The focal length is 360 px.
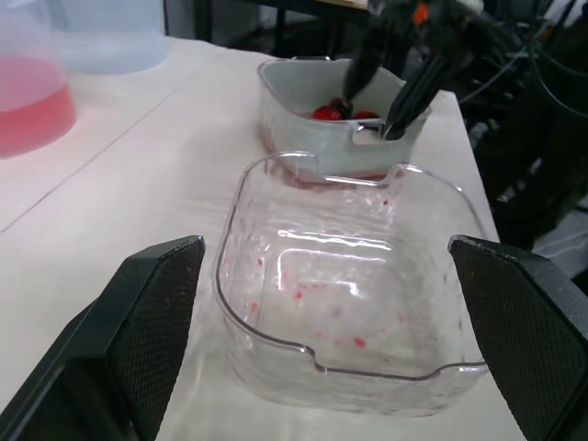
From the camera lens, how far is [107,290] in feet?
0.216

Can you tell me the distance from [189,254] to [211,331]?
15.0 centimetres

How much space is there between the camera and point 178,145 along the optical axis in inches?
15.18

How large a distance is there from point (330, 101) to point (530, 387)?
1.356 ft

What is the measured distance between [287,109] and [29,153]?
0.854ft

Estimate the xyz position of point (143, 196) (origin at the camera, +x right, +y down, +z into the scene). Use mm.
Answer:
(-135, -23, 318)

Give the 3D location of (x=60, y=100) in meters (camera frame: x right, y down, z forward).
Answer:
(-0.248, -0.128, 0.373)

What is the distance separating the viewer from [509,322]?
74 millimetres

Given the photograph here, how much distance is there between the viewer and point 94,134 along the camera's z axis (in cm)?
38.8

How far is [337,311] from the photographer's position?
0.249 m

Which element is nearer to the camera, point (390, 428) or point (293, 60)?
point (390, 428)

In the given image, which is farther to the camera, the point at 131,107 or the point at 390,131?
the point at 131,107

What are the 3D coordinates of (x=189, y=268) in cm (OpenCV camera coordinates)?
(-2.6, 1.1, 8.9)

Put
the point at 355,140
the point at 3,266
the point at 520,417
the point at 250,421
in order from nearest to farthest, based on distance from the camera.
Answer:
the point at 520,417 < the point at 250,421 < the point at 3,266 < the point at 355,140

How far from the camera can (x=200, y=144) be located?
0.388 m

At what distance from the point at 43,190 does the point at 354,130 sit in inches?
10.84

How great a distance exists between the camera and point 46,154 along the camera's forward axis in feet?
1.157

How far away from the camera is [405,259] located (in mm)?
294

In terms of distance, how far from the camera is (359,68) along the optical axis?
1.160 ft

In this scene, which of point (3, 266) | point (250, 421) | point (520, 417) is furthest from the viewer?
point (3, 266)

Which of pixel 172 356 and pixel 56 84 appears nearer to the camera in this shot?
pixel 172 356

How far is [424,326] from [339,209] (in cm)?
12.6

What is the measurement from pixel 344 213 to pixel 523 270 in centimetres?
25.3
